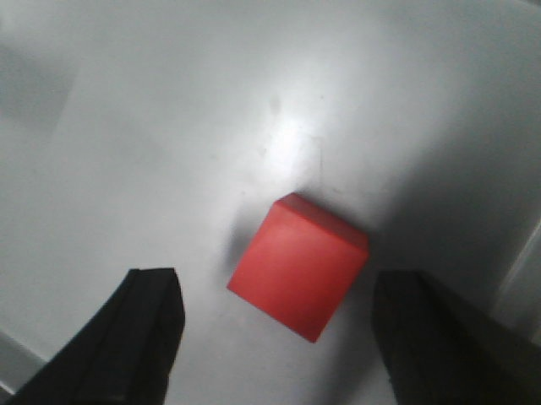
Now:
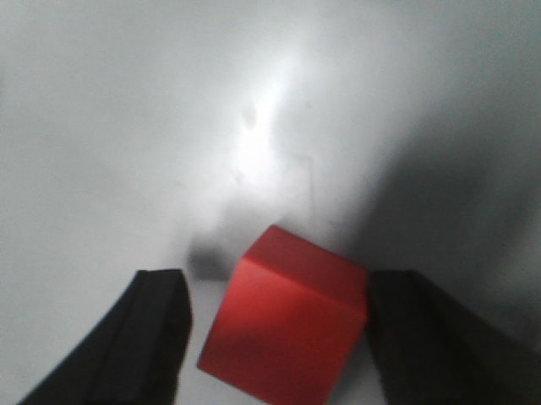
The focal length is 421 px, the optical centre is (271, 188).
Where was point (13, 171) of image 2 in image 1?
[77, 142]
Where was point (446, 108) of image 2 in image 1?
[429, 103]
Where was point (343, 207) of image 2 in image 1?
[345, 178]
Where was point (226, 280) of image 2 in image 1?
[247, 236]
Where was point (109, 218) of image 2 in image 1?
[153, 183]
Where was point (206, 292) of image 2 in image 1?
[230, 246]
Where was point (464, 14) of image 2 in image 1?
[445, 32]
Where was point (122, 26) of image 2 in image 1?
[177, 29]
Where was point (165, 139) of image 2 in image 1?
[205, 120]
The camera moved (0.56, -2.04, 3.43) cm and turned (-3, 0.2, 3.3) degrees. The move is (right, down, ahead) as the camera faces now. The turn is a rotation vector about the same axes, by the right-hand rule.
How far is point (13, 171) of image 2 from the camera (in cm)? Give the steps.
In image 1: (77, 142)
Lens distortion: small
Without the rotation = (77, 142) rotated by (3, -0.2, -3.3) degrees = (71, 131)
Disparity in x = 71 - 13 = 58 px
Pixels from centre = 71 - 271 = -200 px
Depth = (focal length * move right - pixels from centre * move ahead) / disparity = (421 * 0.56 - (-200) * 3.43) / 58 = (235.76 - (-686)) / 58 = 921.76 / 58 = 15.9 cm
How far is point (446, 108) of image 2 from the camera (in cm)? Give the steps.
In image 1: (429, 103)
Lens distortion: small
Without the rotation = (429, 103) rotated by (3, -0.2, -3.3) degrees = (423, 71)
Disparity in y = 71 - 108 = -37 px
Pixels from centre = 71 - 188 = -117 px
Depth = (focal length * move down - pixels from centre * move ahead) / disparity = (421 * (-2.04) - (-117) * 3.43) / (-37) = (-858.84 - (-401.31)) / (-37) = -457.53 / (-37) = 12.4 cm
